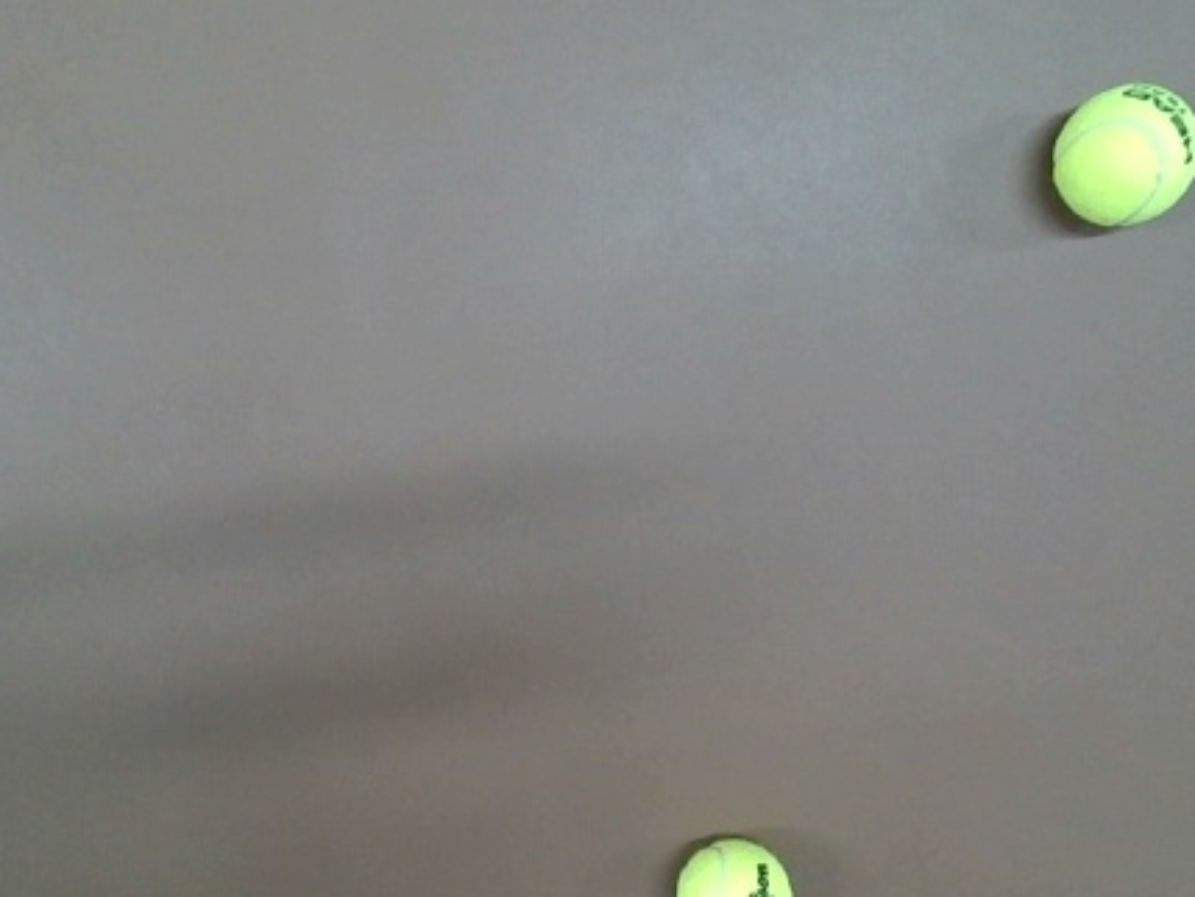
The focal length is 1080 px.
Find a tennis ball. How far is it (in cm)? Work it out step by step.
Position in the image: (1129, 146)
Edges: (1097, 95), (1157, 214)
Size in pixels = √((1157 − 1097)² + (214 − 95)²) = 133 px
Real size ≈ 6.4 cm
Distance from the camera = focal length × real size / size in pixels = 1080 × 6.4 / 133 = 52.0 cm
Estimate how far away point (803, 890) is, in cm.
65.9
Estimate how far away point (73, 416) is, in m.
0.61
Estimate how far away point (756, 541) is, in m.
0.61
